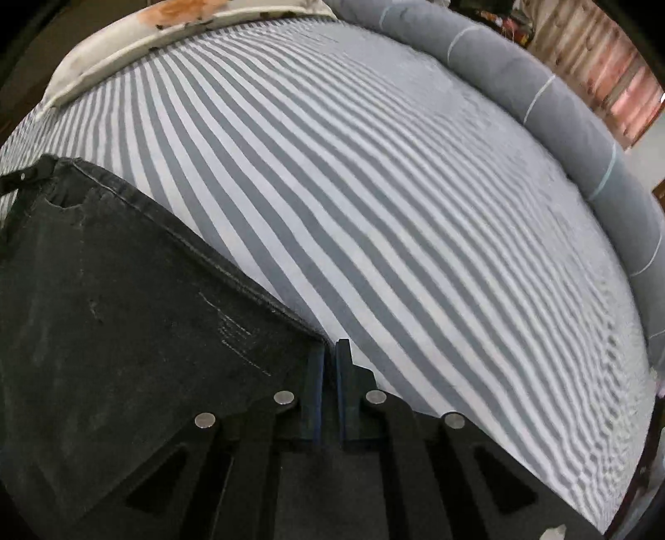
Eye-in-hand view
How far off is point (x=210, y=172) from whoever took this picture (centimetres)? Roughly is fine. 15 cm
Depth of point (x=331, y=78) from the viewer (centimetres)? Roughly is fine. 22 cm
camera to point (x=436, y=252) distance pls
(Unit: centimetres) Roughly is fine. 16 cm
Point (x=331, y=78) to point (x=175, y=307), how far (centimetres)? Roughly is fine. 28 cm
